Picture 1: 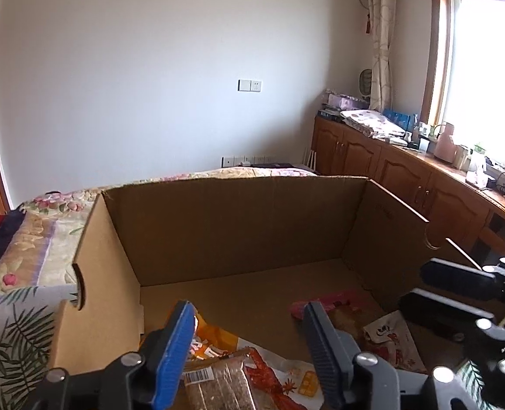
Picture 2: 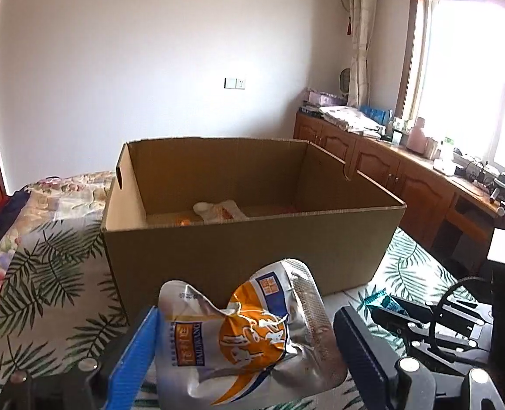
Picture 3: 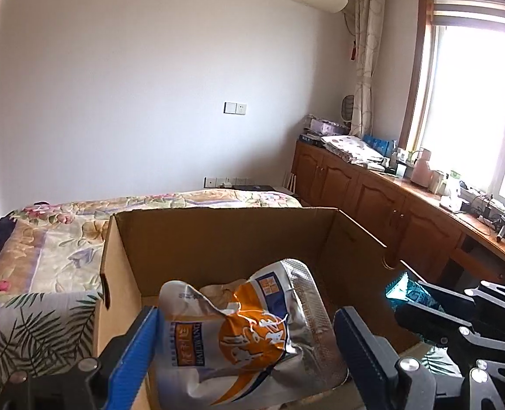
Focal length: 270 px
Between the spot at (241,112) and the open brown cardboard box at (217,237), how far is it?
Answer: approximately 179.9 cm
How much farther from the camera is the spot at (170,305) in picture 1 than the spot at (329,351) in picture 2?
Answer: 15.9 cm
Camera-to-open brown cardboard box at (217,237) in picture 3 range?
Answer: approximately 32.4 cm
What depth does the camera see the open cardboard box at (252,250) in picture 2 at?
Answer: approximately 21.6 cm
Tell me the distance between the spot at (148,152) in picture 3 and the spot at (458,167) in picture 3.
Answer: approximately 214.4 cm
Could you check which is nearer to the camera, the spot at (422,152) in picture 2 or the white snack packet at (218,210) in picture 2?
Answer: the white snack packet at (218,210) in picture 2
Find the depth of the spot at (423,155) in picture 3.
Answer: approximately 141.3 cm
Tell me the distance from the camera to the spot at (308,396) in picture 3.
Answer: approximately 9.2 cm
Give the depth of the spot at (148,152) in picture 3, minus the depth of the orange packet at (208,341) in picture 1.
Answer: 159.2 cm
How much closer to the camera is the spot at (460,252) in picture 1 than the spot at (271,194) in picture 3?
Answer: 125.5 cm
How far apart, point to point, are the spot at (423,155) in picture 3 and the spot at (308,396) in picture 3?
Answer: approximately 173.1 cm
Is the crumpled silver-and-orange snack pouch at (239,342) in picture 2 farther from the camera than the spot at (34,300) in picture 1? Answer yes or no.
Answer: no
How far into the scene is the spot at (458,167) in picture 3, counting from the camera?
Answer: approximately 139.5 cm
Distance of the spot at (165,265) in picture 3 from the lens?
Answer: approximately 31.3 cm
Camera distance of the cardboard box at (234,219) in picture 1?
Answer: approximately 27.8 cm
